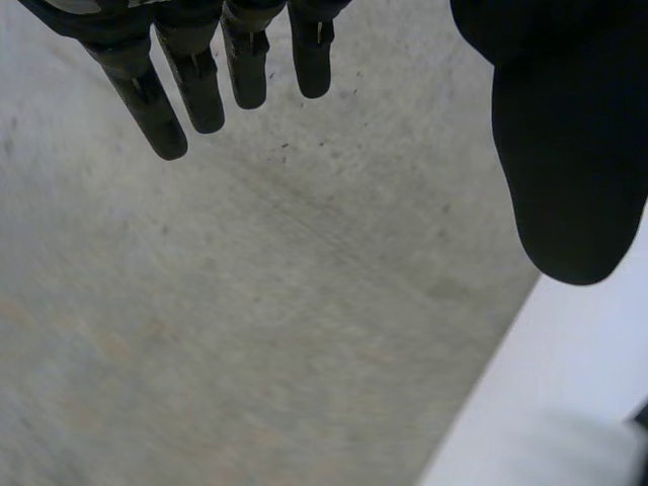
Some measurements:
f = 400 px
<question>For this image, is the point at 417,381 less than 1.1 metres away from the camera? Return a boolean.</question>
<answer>True</answer>
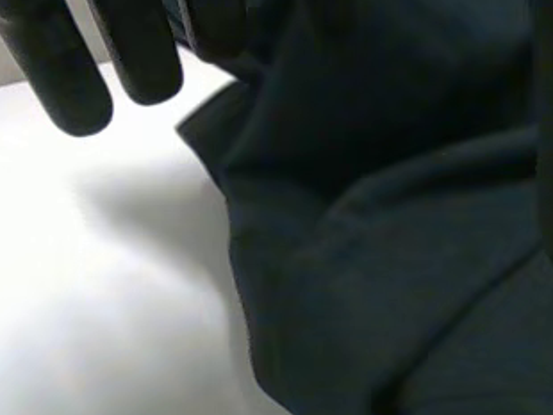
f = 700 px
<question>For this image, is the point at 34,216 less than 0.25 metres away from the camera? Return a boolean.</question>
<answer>False</answer>
